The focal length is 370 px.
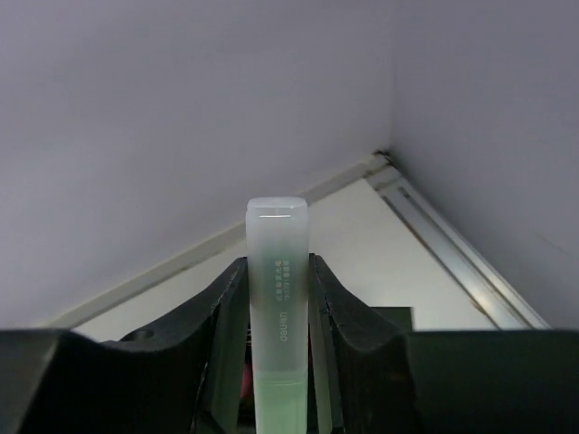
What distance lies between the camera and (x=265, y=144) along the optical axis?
463 mm

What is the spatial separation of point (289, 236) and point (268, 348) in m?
0.046

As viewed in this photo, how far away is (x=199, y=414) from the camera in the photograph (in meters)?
0.069

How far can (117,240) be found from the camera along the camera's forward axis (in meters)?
0.471

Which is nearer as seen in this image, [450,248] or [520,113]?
[520,113]

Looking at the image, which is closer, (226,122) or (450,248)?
(226,122)

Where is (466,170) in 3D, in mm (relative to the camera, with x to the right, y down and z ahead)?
(203, -54, 417)

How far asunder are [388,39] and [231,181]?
257 millimetres

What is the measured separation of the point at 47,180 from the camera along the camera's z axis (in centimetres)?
37.6

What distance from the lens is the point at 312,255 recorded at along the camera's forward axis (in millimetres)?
146

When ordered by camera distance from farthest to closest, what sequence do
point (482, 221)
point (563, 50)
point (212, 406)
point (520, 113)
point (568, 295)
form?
point (482, 221) > point (568, 295) > point (520, 113) > point (563, 50) > point (212, 406)

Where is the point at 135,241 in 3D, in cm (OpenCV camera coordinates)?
(-20.4, 3.3, 48.5)

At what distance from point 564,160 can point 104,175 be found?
43.8 centimetres

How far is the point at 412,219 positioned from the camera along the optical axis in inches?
19.27

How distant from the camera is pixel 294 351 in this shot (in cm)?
14.3

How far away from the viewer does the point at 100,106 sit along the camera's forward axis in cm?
34.6

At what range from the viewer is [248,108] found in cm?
41.8

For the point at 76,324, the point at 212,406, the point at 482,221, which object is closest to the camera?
the point at 212,406

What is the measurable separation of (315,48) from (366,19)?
65 millimetres

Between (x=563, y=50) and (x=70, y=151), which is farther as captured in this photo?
(x=70, y=151)

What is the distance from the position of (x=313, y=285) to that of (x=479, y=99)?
12.64 inches

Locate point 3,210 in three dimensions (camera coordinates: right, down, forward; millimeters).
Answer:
(-297, -7, 378)

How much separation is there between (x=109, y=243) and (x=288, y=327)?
40.1 cm
